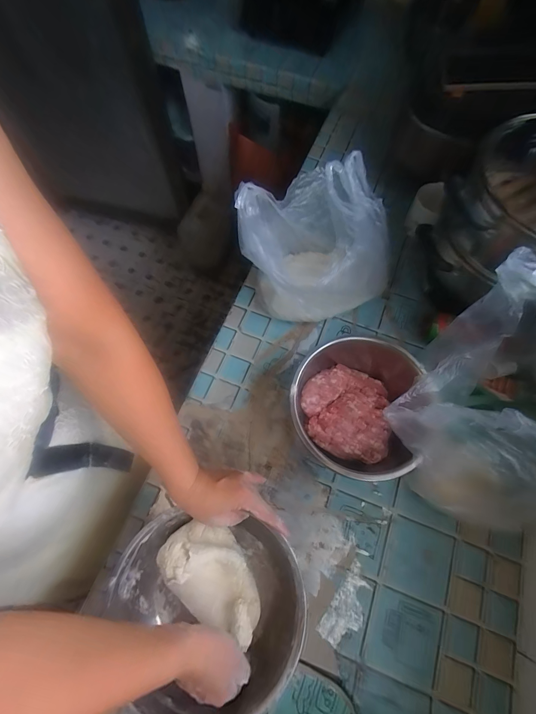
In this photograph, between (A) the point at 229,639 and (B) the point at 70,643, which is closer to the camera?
(B) the point at 70,643

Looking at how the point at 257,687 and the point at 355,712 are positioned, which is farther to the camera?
the point at 355,712

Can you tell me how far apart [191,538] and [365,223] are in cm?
50.3

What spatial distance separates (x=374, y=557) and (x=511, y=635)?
206 millimetres

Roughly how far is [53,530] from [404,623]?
0.501m

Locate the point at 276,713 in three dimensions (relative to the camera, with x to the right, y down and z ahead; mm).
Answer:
(11, 454, 413)

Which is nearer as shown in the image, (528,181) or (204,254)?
(528,181)

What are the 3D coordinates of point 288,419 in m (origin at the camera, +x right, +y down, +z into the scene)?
(0.035, 0.106, 0.551)

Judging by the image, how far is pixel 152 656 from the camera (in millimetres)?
303

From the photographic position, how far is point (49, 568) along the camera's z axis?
0.455 meters

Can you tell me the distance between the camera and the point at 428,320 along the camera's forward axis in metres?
0.605

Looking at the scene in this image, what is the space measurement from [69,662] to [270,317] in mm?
517

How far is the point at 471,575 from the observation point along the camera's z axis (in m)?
0.479

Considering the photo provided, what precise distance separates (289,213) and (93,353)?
359mm

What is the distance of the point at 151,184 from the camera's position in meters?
1.532

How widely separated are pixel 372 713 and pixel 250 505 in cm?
31.4

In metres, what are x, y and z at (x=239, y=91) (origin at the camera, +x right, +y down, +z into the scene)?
(-0.093, -0.878, 1.083)

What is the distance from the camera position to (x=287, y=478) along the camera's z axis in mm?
522

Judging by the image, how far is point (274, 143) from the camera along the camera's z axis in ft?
3.804

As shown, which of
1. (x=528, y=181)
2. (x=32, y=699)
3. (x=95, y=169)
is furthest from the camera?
(x=95, y=169)

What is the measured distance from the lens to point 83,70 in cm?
122.6

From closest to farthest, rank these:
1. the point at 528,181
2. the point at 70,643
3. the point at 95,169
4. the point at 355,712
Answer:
the point at 70,643, the point at 355,712, the point at 528,181, the point at 95,169

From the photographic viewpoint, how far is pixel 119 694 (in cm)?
27.0
